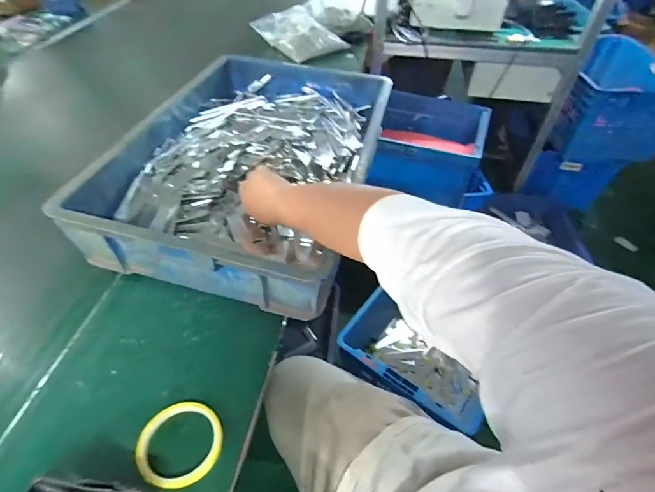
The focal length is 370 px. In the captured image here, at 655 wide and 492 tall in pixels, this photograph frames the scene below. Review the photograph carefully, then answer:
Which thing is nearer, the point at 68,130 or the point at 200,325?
the point at 200,325

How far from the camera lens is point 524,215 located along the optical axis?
1.819m

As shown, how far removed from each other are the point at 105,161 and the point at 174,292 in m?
0.243

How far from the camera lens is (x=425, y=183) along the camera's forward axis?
4.398 feet

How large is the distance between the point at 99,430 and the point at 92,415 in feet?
0.074

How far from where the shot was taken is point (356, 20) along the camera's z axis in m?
1.332

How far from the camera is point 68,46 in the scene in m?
1.402

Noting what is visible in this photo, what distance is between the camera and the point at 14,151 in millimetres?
979

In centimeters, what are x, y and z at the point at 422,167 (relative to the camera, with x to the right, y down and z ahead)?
(33.5, -27.5, 129.6)

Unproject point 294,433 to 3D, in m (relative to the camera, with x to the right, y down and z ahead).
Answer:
(-0.057, 0.318, 0.625)

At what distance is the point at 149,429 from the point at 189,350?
114 millimetres

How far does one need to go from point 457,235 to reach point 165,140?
0.598 meters

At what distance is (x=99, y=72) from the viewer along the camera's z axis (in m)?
1.460

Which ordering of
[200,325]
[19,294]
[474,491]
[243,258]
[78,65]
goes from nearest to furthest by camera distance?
[474,491] < [243,258] < [200,325] < [19,294] < [78,65]

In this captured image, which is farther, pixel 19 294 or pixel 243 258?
pixel 19 294

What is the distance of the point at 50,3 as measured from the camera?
5.602 feet

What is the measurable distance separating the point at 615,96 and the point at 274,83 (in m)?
1.242

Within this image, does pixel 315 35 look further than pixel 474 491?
Yes

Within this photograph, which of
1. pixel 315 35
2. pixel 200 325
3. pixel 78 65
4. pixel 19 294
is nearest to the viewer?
pixel 200 325

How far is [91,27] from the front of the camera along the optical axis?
1.490 m

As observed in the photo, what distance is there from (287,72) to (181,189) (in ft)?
1.419

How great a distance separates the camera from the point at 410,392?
3.052 feet

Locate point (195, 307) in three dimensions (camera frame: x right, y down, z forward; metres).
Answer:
(-0.203, 0.095, 0.566)
